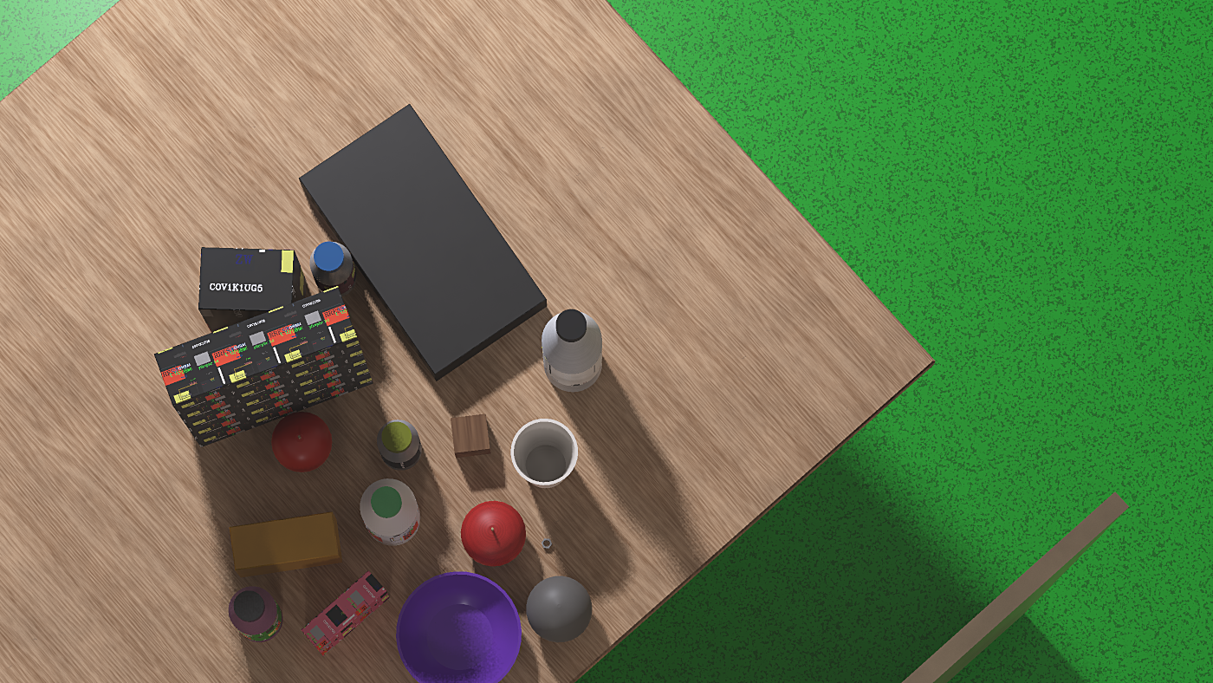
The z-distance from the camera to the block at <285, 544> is 13.5 ft.
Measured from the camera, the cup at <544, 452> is 13.7 ft away.
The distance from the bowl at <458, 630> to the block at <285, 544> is 0.7 ft.
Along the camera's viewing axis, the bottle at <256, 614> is 13.2 ft out.
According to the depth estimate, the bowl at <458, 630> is 13.6 ft from the camera.
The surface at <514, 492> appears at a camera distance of 13.7 ft.
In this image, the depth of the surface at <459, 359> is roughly 13.7 ft.
